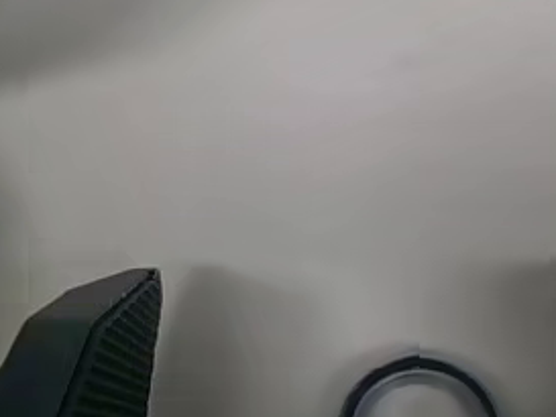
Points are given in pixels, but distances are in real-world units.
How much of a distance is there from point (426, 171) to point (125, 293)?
0.169ft

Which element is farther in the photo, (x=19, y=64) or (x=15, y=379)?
(x=19, y=64)

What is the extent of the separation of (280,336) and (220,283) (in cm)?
1.2

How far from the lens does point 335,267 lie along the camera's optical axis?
113mm

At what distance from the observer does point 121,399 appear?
0.268 feet

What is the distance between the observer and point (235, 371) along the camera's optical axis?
0.107 m

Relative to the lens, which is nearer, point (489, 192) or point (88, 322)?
point (88, 322)

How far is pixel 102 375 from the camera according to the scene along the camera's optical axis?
7.6cm

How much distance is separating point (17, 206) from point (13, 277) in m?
0.012

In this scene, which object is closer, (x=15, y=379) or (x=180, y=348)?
(x=15, y=379)

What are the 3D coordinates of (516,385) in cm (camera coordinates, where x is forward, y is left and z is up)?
(10.1, -3.0, -2.2)

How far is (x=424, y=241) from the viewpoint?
11.3cm

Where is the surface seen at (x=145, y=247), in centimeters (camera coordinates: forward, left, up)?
(11.9, 1.9, -0.6)

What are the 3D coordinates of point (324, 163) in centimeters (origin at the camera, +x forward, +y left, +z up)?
(12.1, -0.7, 0.7)

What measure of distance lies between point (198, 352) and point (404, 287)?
0.029 m

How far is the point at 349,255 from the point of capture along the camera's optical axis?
0.113 meters

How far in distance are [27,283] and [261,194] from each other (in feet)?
0.122

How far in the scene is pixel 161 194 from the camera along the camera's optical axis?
0.123 m

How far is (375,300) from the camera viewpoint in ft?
0.358

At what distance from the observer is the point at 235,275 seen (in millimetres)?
115
